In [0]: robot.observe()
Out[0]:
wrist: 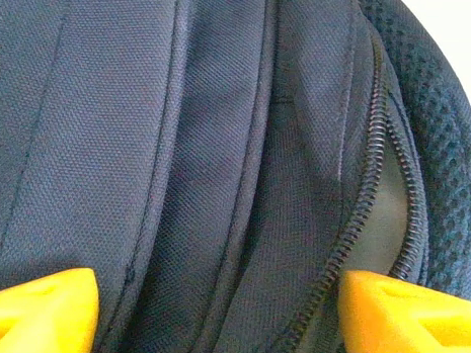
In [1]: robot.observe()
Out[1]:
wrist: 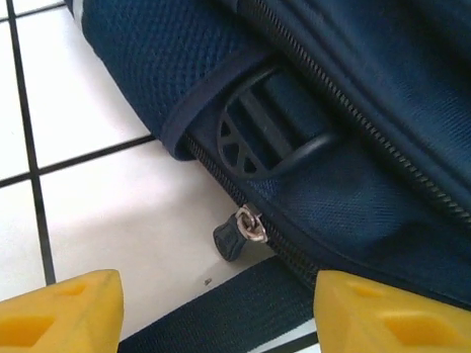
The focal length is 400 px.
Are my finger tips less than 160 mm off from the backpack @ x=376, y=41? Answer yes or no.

yes

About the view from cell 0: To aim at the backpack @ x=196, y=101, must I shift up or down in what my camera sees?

up

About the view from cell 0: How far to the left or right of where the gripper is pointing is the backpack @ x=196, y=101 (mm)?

left: 6

